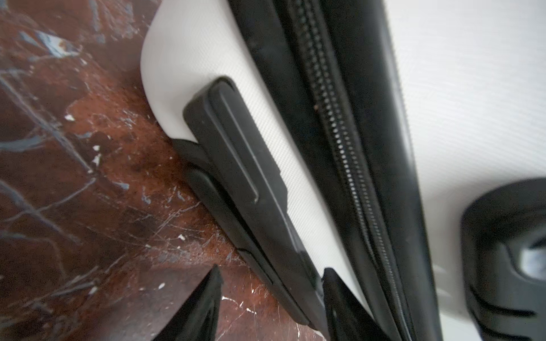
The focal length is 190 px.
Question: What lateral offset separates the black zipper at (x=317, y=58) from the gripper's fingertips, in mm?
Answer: 14 mm right

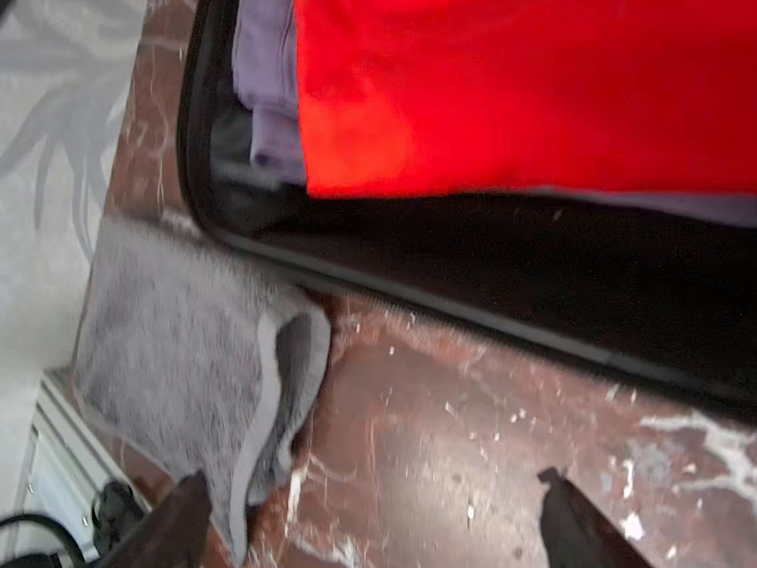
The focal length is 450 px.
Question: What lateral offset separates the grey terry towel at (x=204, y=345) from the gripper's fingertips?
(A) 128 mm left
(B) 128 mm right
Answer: A

